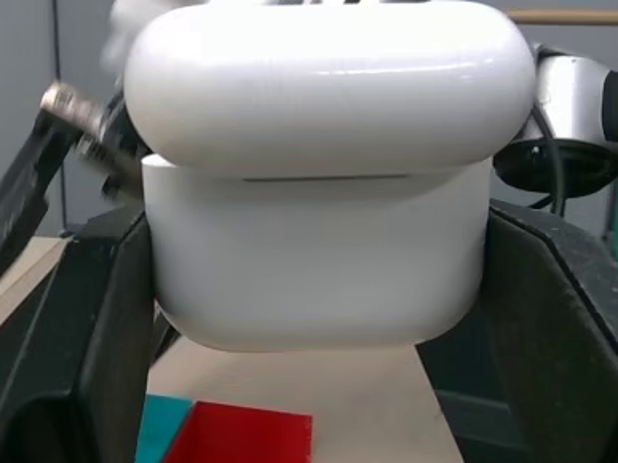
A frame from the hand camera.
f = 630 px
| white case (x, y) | [320, 184] |
